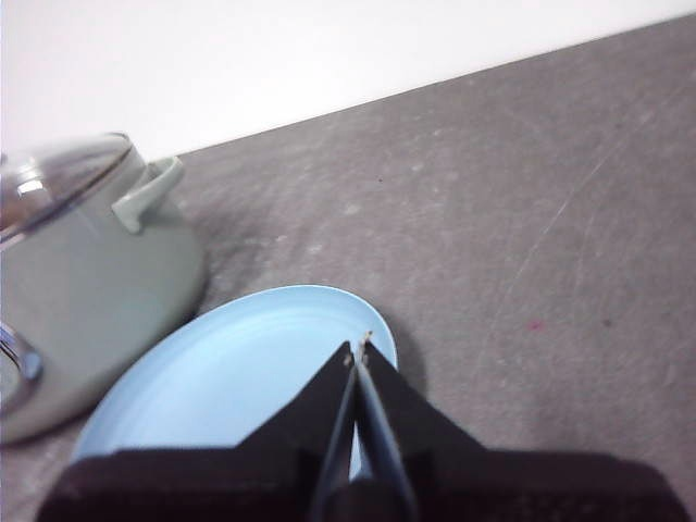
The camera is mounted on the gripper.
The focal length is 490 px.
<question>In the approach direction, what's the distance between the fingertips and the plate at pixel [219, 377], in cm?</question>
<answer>16.3 cm</answer>
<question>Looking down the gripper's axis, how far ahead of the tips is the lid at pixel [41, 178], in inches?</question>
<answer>12.5 in</answer>
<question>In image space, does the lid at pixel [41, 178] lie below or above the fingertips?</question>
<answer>Above</answer>
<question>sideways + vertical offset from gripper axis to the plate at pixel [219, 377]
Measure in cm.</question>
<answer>9.2 cm to the left, then 12.1 cm down</answer>
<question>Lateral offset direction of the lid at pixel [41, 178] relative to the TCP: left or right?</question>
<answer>Left</answer>
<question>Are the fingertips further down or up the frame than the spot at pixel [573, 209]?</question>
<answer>Down</answer>
